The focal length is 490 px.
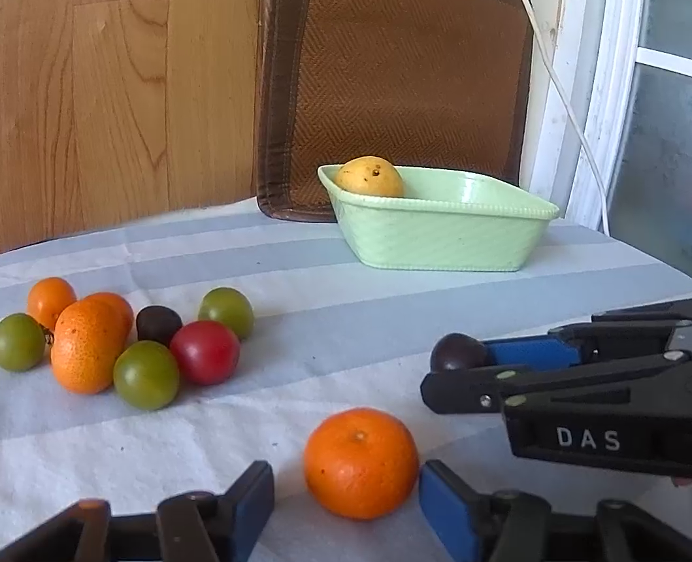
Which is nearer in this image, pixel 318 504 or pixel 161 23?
pixel 318 504

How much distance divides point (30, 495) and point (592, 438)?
0.193 metres

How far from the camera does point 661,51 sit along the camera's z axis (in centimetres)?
50.1

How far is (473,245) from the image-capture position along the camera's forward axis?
0.346 m

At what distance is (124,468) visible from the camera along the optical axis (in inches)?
6.28

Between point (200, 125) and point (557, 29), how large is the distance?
0.536 meters

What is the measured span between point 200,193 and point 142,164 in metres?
0.071

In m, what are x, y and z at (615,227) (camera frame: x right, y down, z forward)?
(0.388, -0.091, 0.632)

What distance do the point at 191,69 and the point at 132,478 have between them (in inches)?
15.48

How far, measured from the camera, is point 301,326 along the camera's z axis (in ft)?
0.869

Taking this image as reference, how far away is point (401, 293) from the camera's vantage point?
0.316 meters

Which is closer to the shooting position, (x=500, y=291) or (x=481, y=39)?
(x=500, y=291)

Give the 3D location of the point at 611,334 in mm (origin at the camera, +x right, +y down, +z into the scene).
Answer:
(114, 20, 186)

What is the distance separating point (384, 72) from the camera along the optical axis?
20.01 inches

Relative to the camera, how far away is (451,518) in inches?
4.23

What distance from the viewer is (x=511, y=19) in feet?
1.811

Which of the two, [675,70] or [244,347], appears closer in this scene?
[244,347]

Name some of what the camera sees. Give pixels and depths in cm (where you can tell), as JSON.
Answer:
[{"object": "dark plum", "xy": [159, 324], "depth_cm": 22.4}, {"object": "brown woven mat", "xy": [393, 73], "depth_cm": 51.4}, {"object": "white cable", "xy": [553, 79]}, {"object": "orange", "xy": [361, 462], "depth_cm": 13.6}]
